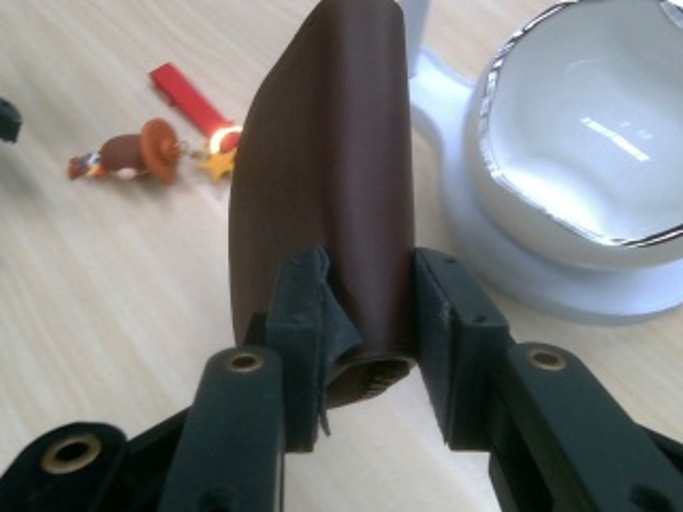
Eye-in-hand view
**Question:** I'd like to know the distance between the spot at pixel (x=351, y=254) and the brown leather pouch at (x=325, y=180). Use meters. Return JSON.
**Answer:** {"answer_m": 0.019}

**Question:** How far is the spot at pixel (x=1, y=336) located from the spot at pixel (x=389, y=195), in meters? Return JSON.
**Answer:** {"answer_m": 0.238}

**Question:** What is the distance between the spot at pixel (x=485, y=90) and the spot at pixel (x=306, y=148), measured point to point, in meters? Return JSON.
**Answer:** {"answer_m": 0.138}

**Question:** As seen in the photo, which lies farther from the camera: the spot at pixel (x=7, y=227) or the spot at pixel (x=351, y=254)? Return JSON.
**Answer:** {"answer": "spot at pixel (x=7, y=227)"}

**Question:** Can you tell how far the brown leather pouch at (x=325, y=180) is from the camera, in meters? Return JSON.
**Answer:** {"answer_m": 0.102}

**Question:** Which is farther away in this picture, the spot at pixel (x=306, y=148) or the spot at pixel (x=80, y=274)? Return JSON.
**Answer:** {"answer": "spot at pixel (x=80, y=274)"}

